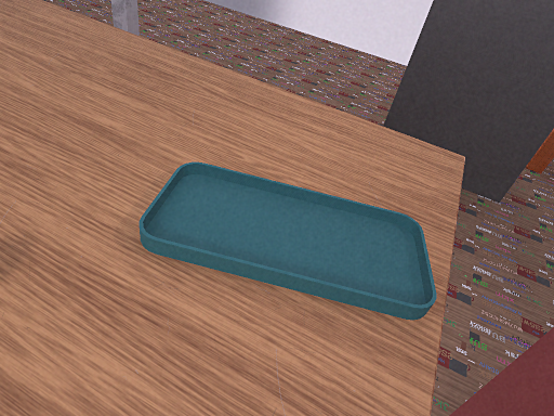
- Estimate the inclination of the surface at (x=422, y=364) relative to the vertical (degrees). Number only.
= 90
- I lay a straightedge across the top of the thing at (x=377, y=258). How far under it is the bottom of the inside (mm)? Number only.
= 16
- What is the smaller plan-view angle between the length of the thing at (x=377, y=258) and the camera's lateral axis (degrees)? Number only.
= 10
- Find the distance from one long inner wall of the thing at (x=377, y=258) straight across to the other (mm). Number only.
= 139
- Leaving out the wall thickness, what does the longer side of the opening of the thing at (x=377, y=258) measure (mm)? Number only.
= 302
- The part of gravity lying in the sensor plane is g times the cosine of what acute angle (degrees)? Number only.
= 39
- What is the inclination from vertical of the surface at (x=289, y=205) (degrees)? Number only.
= 90
